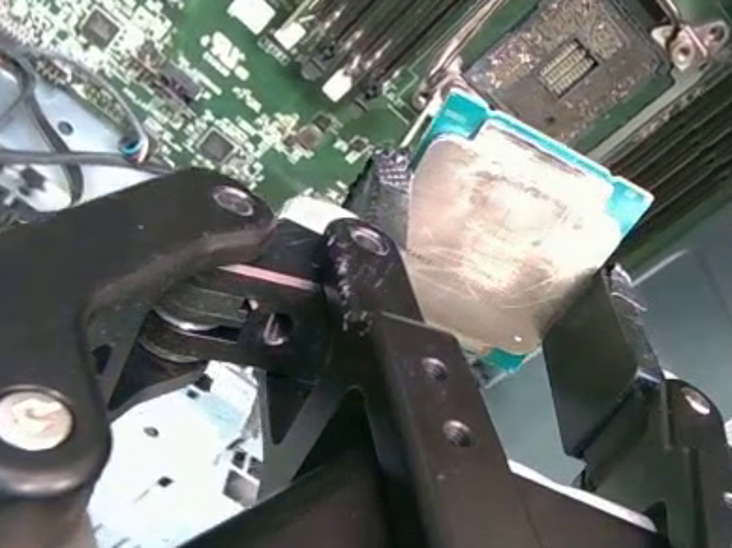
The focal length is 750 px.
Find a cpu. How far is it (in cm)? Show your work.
Pixel: (507, 224)
Edge pixels: (409, 186), (581, 282)
Apparent size = sqrt((581 - 409)**2 + (282 - 186)**2) = 197 px
True size ~ 4.0 cm
Depth = focal length * true size / apparent size = 750 * 4.0 / 197 = 15.2 cm
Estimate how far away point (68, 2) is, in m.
0.27
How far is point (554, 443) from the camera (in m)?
0.30
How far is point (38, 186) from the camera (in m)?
0.33
